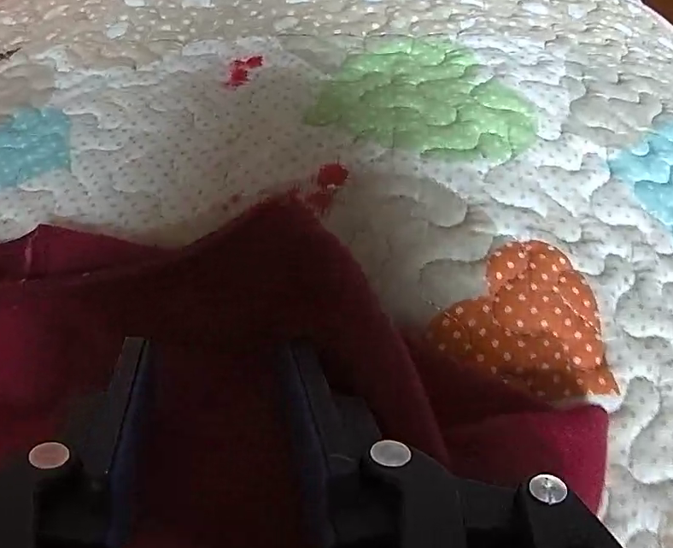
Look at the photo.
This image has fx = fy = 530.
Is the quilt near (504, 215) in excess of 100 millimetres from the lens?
Yes
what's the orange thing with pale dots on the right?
It's a heart-shaped patch on the quilted cover.
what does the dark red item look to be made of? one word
Fabric
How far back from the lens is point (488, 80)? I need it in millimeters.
209 millimetres
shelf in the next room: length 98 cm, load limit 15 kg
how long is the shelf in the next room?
The shelf is 98 cm long.
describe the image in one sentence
A dark gripper is over a dark red piece of cloth lying on a pale quilted cover with colorful patches.
